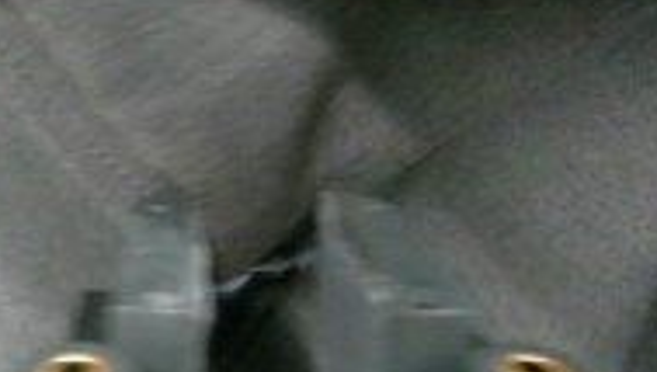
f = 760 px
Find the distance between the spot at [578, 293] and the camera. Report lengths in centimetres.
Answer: It's 12.4 centimeters away.
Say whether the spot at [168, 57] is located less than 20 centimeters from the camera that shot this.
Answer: Yes.
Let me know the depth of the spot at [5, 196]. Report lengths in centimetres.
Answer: 11.4 centimeters from the camera.
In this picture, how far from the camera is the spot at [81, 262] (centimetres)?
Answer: I'd say 10.9 centimeters.
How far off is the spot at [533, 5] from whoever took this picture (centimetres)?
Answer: Looks like 14.8 centimeters.
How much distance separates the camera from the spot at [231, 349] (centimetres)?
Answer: 11.0 centimeters, roughly.
